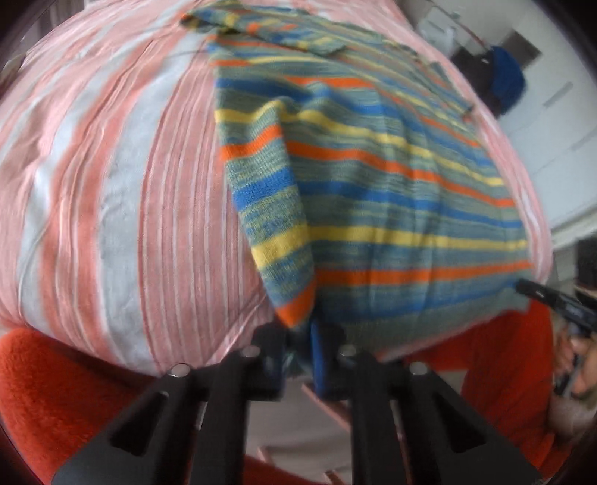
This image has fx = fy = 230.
Where along the depth axis is the surface at (124, 192), counting from the camera?
9.6cm

From the viewpoint of this shot, is the surface at (192, 340) under 4cm away? (Y/N)
N

How far back from the lens is the surface at (191, 121)?
11.5cm

what is distance of the surface at (390, 121) to the camera
15.5cm

Tell me the distance from the viewpoint to the surface at (401, 182).
14.4cm

The surface at (390, 121) to the surface at (124, 192), how far?
19.2cm

Camera distance of the surface at (268, 166)?
11.0cm

How far is the surface at (254, 178) from where the picture was taken?
10.9cm

